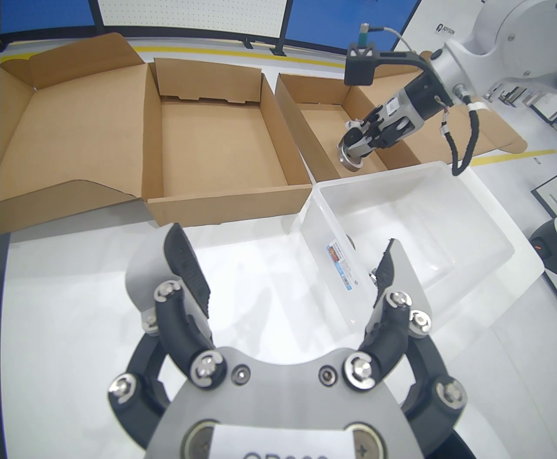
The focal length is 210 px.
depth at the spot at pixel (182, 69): 368 mm
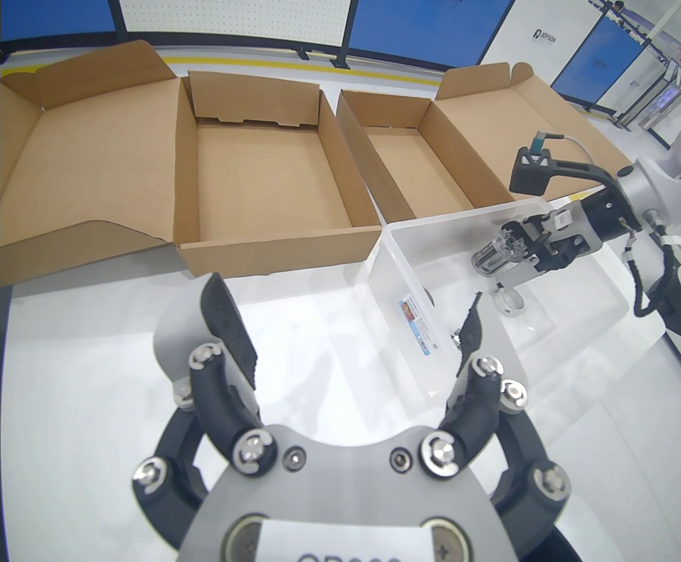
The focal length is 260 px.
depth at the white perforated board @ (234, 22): 972 mm
